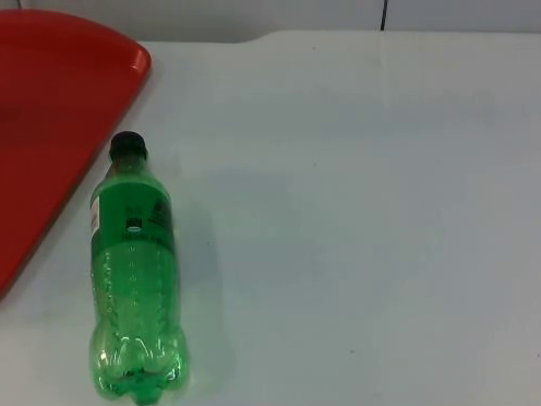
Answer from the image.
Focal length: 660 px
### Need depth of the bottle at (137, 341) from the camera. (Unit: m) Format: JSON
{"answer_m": 0.422}

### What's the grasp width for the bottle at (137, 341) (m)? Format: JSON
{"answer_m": 0.057}

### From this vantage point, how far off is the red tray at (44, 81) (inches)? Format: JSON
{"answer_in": 26.4}

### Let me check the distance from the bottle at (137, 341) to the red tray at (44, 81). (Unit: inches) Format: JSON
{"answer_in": 14.5}

